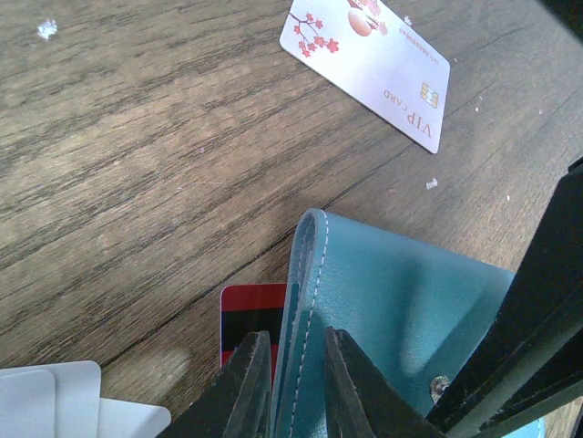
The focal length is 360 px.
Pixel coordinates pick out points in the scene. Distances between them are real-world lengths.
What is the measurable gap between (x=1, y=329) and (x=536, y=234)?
12.3 cm

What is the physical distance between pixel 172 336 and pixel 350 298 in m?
0.05

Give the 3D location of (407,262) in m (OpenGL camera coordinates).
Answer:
(0.036, -0.013, -0.114)

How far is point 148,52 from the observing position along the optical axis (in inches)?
3.99

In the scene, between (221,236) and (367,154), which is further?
(367,154)

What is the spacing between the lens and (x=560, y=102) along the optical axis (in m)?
0.24

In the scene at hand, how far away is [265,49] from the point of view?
12.2 cm

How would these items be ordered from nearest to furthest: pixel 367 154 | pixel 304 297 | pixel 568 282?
pixel 568 282
pixel 304 297
pixel 367 154

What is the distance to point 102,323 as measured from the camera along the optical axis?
8.6 cm

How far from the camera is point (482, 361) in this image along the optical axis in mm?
85

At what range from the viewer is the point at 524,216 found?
19.4 centimetres

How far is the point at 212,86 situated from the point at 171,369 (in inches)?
3.25

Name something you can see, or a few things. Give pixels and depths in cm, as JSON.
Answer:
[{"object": "table", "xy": [137, 165], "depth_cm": 9.5}, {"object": "card holder", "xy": [401, 311], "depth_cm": 10.9}, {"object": "white blossom card", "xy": [373, 68], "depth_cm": 14.9}]

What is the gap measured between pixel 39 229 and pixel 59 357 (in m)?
0.03

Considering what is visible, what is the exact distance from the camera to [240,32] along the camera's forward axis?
0.12 meters

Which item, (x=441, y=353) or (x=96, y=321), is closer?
(x=96, y=321)

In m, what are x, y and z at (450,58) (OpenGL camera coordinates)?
(0.079, 0.083, -0.180)

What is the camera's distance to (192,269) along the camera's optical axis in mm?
99
